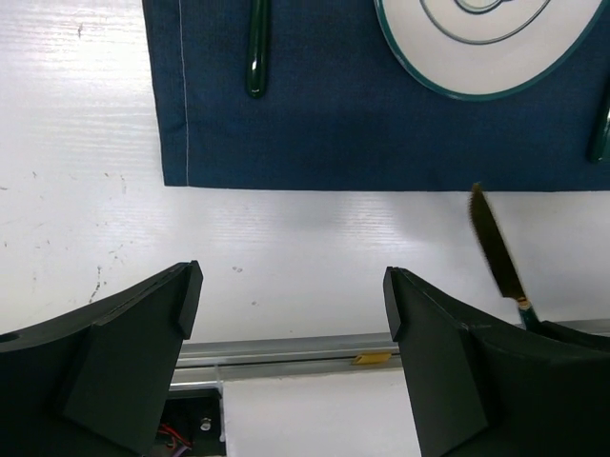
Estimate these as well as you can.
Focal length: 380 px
> Check if pixel (505, 428) is closer to camera than pixel (71, 205).
Yep
> Checking: how far is pixel (140, 399) from my camera right now?
0.105 meters
> Camera-to-pixel (319, 118) range?
0.291 meters
> Given 0.2 meters, is pixel (483, 58) nearer the camera than that?
Nope
> Which one is more in the foreground, pixel (222, 128) or pixel (230, 240)?
Pixel (222, 128)
> What is the direct line distance between pixel (140, 399) and pixel (319, 118)?
0.237 meters
